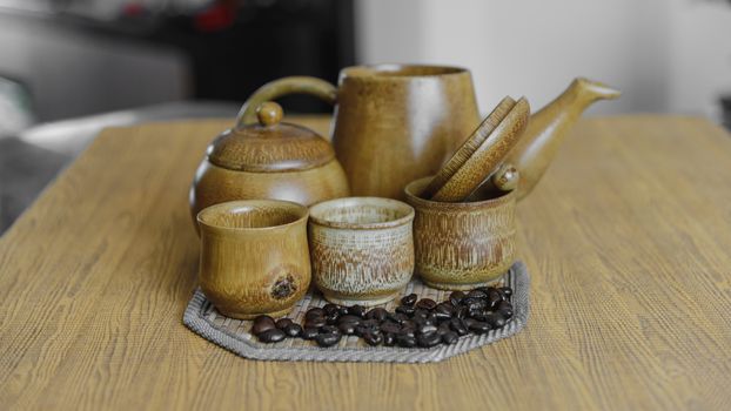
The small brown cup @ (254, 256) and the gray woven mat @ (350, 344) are 0.06m apart.
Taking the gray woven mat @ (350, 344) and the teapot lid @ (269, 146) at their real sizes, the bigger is the gray woven mat.
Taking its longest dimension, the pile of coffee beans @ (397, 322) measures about 0.12m.
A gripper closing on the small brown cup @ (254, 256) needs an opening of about 0.05m.
